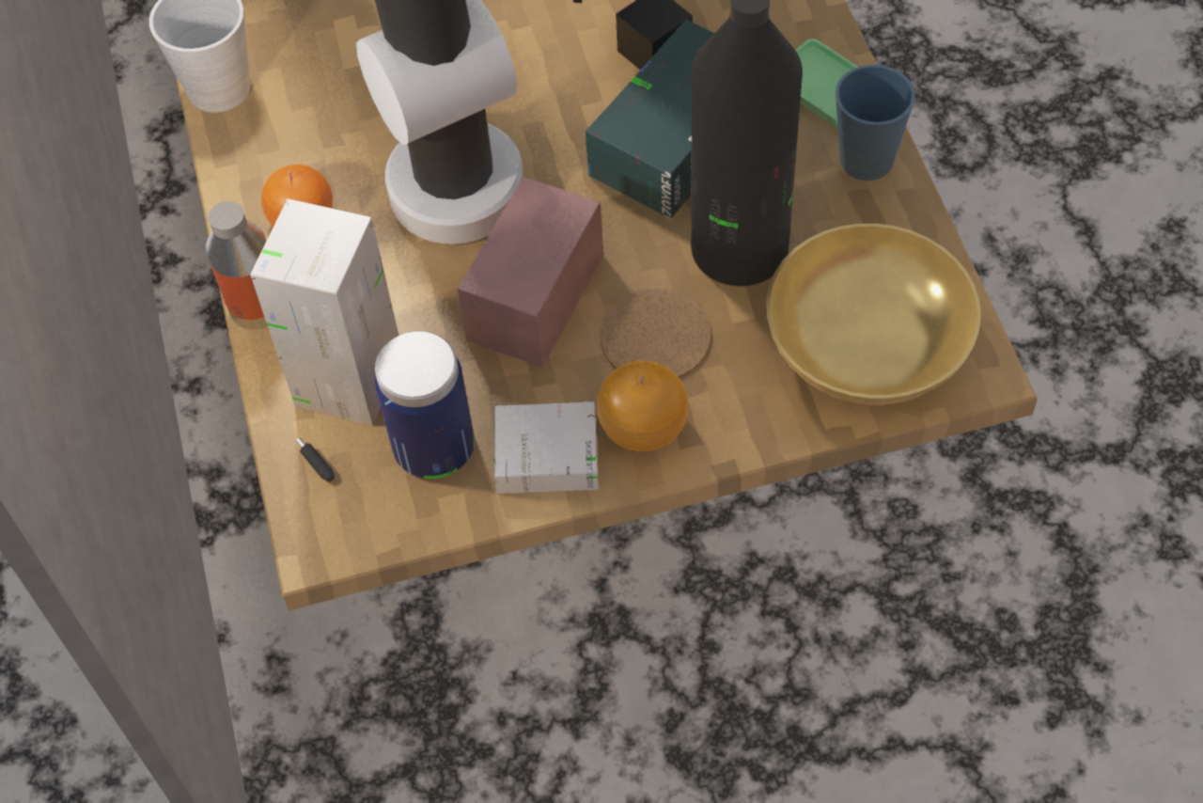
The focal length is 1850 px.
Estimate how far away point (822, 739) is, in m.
2.153
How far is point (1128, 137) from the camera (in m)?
2.611
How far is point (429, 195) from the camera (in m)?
1.669
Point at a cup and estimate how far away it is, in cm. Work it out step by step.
Location: (211, 66)
Opposite edges: (167, 58), (246, 50)
Size in pixels = √((246 - 167)² + (58 - 50)²) = 79 px
Actual size ≈ 7.3 cm
Distance = focal length × actual size / size in pixels = 1850 × 7.3 / 79 = 170.9 cm
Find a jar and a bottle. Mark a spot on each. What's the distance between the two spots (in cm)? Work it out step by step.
Jar: at (424, 404), depth ≈ 145.4 cm
Bottle: at (743, 147), depth ≈ 148.4 cm
Offset in the image plane ≈ 32.6 cm
Depth offset = 148.4 - 145.4 = 3.0 cm
Distance = √(offset in the image plane² + depth offset²) = √(32.6² + 3.0²) = 32.7 cm
